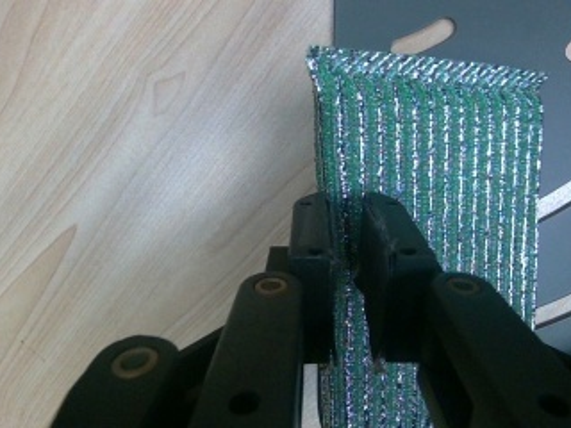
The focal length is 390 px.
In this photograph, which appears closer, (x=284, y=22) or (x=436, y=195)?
(x=436, y=195)

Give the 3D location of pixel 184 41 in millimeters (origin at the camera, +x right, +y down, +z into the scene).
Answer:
(-41, -71, 162)

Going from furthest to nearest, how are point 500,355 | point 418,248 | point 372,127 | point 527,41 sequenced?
point 527,41 → point 372,127 → point 418,248 → point 500,355

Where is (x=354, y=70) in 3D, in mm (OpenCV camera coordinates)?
(19, -40, 107)

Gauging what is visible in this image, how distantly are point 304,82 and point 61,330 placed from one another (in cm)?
15.8

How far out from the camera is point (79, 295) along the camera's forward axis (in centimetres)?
18.3

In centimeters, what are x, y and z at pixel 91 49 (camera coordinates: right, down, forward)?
(-8.2, -7.0, 16.9)

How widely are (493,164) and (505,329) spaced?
6.5 cm

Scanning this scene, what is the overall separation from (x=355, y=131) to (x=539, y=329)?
0.118 m

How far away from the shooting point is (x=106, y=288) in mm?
180

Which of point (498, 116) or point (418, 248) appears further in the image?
point (498, 116)

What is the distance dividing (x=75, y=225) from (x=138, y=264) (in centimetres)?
3.4

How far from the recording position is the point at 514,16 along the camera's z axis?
139mm

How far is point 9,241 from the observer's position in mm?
185

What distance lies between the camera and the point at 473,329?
0.059 m

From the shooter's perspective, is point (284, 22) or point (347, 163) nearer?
point (347, 163)

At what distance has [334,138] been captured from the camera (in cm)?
10.7

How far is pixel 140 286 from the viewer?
0.178 meters

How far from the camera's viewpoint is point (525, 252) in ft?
0.379

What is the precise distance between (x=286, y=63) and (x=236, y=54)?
0.069 feet

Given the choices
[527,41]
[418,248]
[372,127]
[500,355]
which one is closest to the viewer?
[500,355]

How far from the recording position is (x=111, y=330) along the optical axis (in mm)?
183

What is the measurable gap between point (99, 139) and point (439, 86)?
5.55 inches
